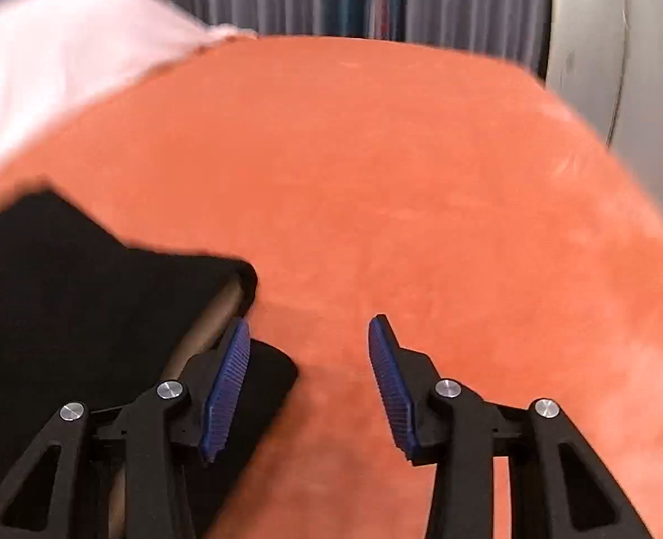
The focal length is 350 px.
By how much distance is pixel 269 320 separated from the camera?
0.19 meters

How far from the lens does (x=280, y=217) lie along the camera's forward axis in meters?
0.26

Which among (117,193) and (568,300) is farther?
(117,193)

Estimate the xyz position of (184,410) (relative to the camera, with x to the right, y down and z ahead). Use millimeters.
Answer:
(-35, 36, 75)

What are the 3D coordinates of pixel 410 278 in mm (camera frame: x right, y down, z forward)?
(50, 6, 215)

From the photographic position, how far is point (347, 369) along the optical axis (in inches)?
6.63

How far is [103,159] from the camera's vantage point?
34.4 cm

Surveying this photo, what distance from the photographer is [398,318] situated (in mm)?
192

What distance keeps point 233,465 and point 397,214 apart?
0.683 feet

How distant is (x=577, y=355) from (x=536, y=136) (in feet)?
1.24

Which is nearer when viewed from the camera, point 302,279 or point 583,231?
point 302,279

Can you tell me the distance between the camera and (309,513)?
4.58 inches

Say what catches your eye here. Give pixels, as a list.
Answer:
- pants [58, 296]

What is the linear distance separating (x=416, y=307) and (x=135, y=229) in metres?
0.22

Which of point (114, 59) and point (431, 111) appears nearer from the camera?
point (431, 111)

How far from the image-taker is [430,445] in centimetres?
6.9

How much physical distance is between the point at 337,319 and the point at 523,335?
0.11 metres

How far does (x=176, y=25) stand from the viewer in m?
0.79
